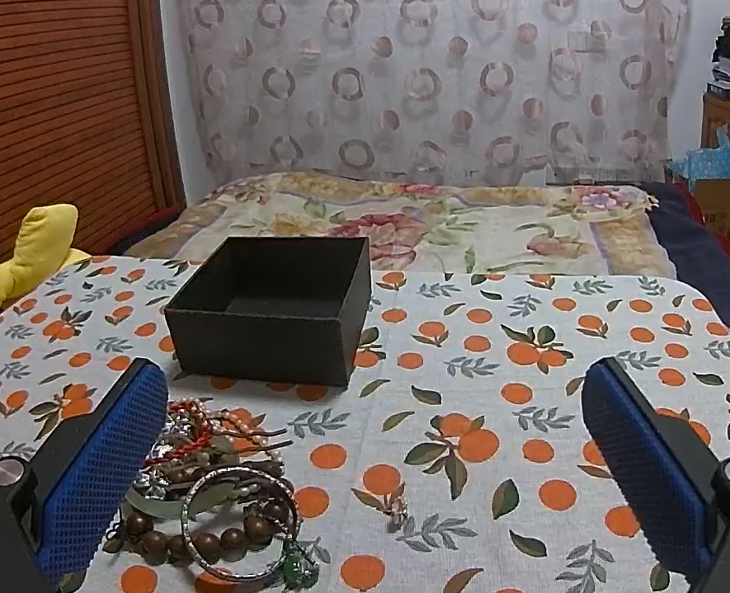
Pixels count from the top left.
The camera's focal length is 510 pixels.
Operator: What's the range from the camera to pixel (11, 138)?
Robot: About 83.9 centimetres.
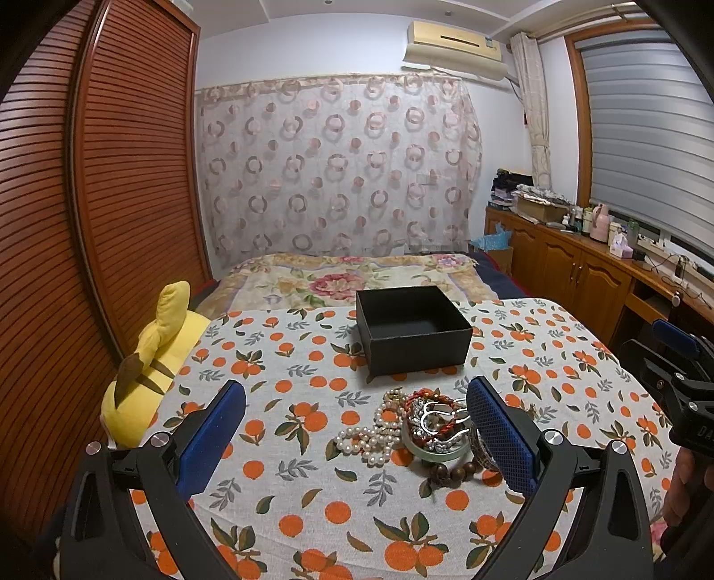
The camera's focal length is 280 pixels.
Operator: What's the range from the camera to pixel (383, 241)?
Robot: About 224.5 centimetres.
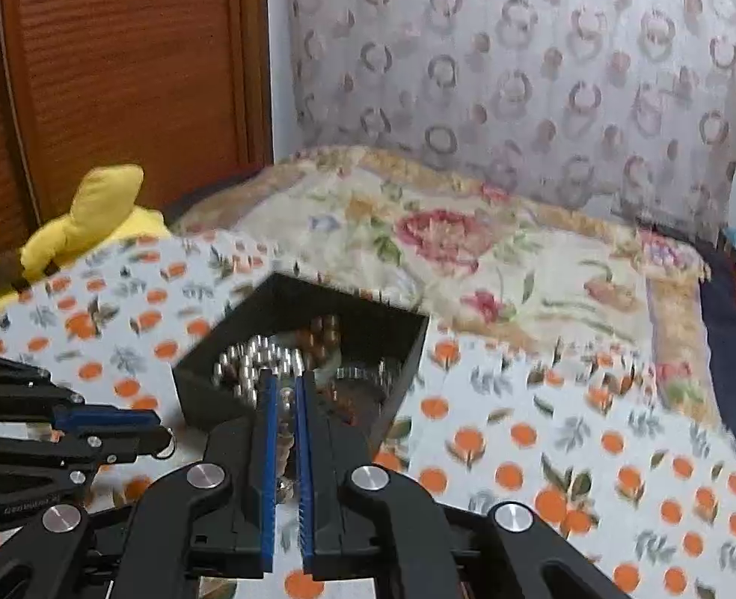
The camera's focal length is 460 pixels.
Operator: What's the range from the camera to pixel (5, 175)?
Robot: About 68.2 centimetres.
